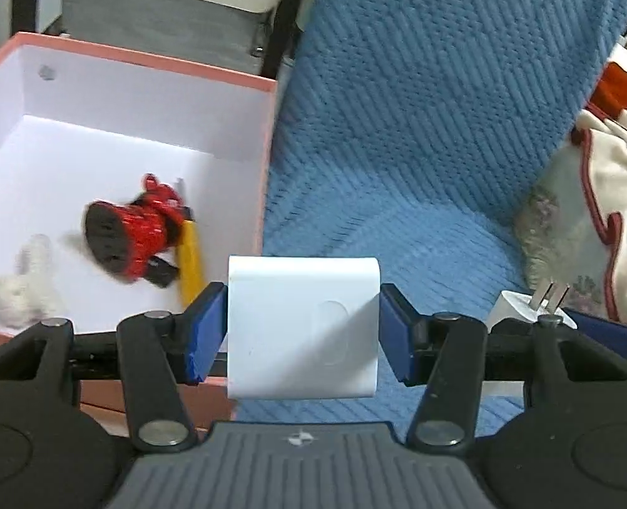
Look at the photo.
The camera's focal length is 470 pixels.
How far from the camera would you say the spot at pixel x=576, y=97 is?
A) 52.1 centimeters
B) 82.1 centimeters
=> A
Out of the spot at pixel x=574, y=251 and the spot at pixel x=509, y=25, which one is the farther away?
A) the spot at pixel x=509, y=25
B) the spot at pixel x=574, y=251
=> B
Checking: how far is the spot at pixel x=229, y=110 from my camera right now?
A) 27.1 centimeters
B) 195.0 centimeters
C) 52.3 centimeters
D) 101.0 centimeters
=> C
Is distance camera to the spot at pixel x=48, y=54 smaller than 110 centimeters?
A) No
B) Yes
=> B
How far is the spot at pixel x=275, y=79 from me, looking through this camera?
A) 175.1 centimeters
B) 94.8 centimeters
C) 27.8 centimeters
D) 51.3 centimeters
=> D
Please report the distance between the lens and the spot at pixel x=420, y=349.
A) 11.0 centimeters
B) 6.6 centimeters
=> A
